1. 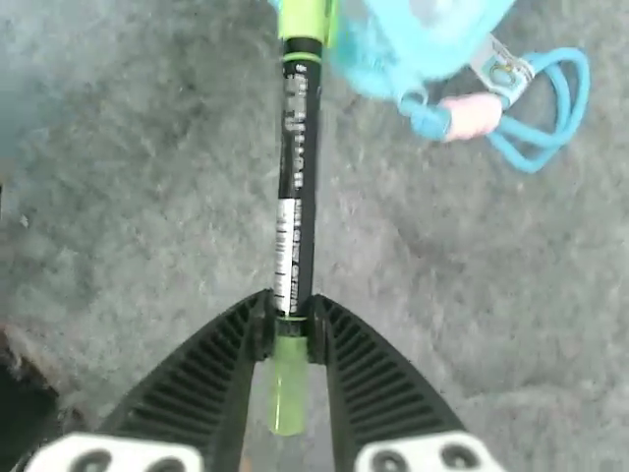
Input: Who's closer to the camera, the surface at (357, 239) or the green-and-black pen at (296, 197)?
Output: the green-and-black pen at (296, 197)
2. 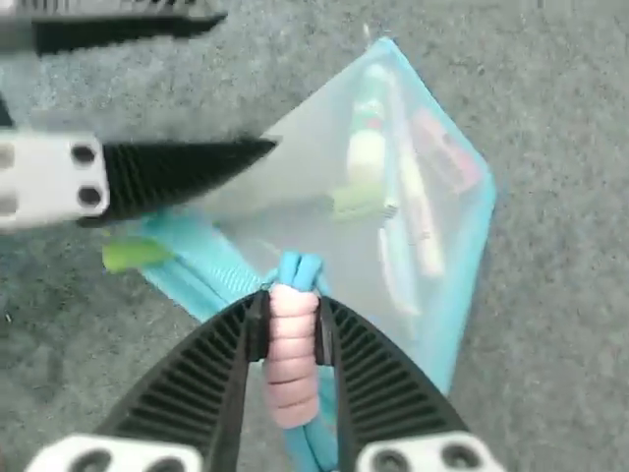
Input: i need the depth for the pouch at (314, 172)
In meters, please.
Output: approx. 0.288 m
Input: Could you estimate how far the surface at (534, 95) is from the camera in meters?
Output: approx. 0.322 m
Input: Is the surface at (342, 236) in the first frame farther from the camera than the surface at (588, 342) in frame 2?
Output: no
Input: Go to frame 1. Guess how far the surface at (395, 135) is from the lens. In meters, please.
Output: approx. 0.225 m
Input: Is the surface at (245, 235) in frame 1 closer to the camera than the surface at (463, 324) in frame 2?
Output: yes
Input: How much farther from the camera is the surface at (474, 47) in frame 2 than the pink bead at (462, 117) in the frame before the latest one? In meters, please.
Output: 0.095 m
